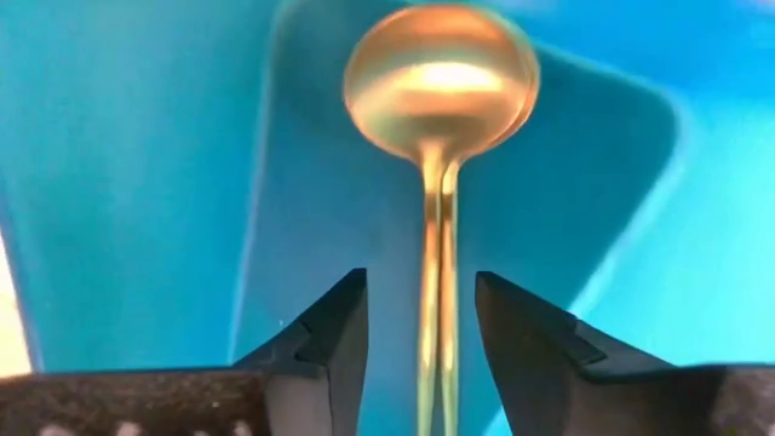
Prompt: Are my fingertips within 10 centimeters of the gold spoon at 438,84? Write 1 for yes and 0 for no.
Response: 1

